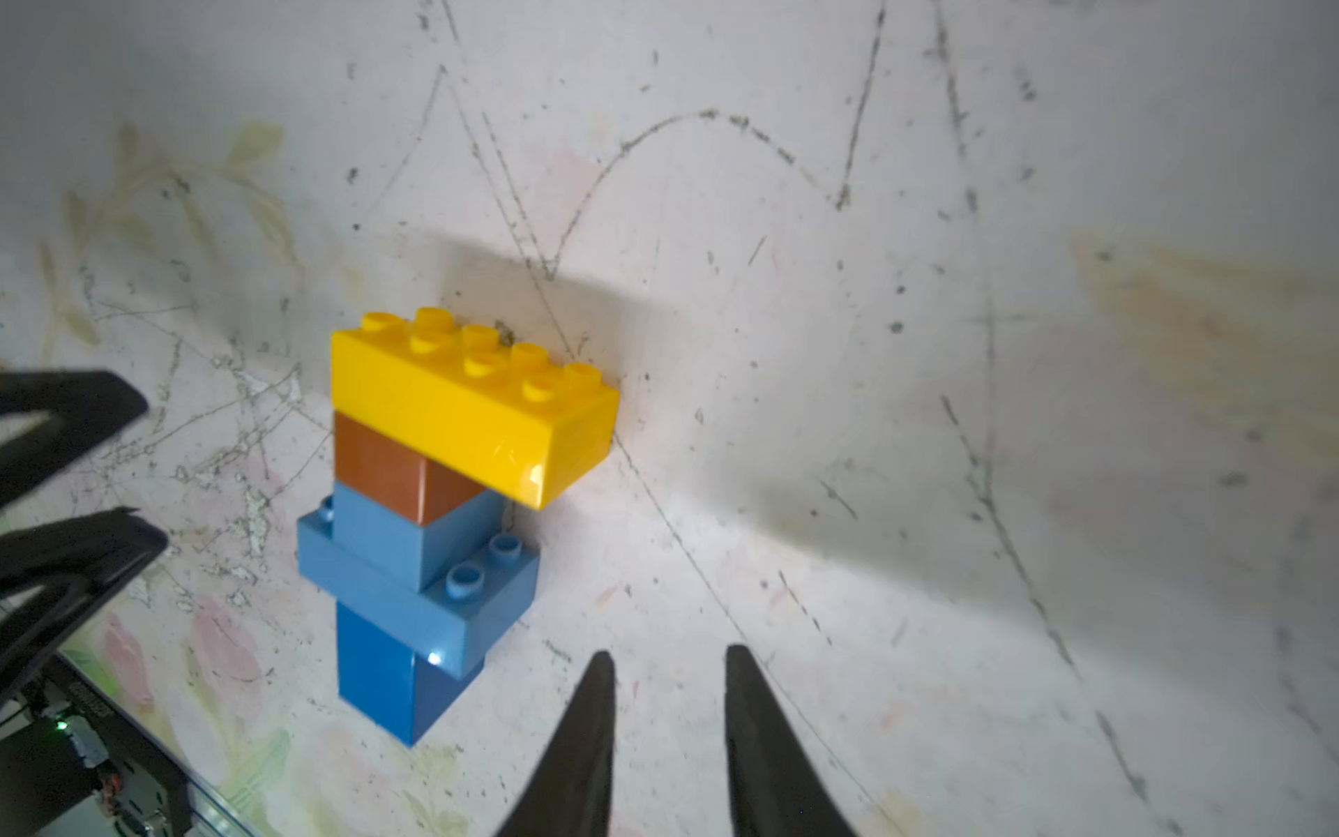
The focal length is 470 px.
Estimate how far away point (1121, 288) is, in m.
0.082
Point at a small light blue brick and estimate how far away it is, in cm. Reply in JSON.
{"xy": [415, 553], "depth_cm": 12.1}
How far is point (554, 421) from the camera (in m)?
0.098
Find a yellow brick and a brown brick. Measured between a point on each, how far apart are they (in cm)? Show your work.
Yellow brick: pixel (513, 420), depth ≈ 10.0 cm
Brown brick: pixel (383, 469), depth ≈ 11.9 cm
Difference across the image ≈ 4.1 cm
Depth difference = 11.9 - 10.0 = 1.9 cm
Straight-line distance = sqrt(difference across the image^2 + depth difference^2) = sqrt(4.1^2 + 1.9^2) = 4.5 cm
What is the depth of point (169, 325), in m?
0.194
